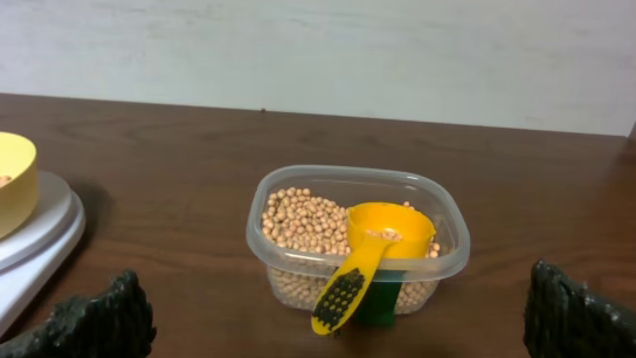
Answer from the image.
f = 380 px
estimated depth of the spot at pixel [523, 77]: 58.9cm
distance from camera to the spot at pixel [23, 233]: 28.6cm
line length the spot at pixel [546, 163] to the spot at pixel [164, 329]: 52.6cm
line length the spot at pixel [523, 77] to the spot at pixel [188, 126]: 51.9cm
